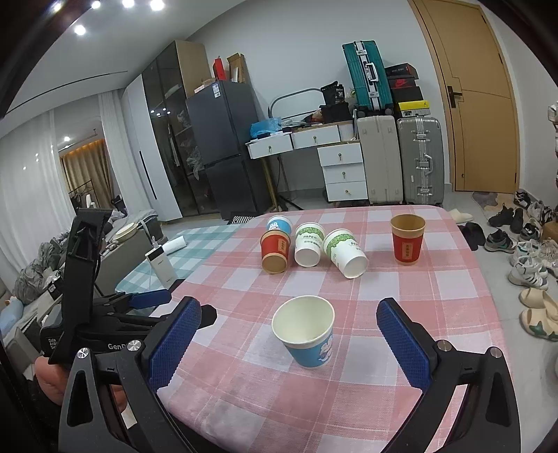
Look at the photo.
I'd like the distance from the camera to the spot at (361, 164). I need it in millimeters. No need to be exact. Digits only. Answer: 1641
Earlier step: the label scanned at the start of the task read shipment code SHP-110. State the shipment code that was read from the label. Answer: The shipment code was SHP-110.
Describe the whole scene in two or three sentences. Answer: A gripper with dark blue pads reaches over a table covered with a pink checked cloth, where several paper cups are standing or lying. Behind the table are a white desk, a dark fridge, stacked suitcases and a wooden door. Shoes are scattered on the floor to the right, and white curtains hang on the left.
What distance separates the spot at (340, 259) from the camera? I need it in millimeters. No need to be exact. Digits only. Answer: 392
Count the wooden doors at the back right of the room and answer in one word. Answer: One
From where the camera sits, does the spot at (168, 76) lie nearer than the upright blue cup at (307, 334)? True or false? Answer: False.
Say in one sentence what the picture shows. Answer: The picture shows a gripper held over a checked tablecloth with paper cups on it, in a room with furniture, luggage and shoes.
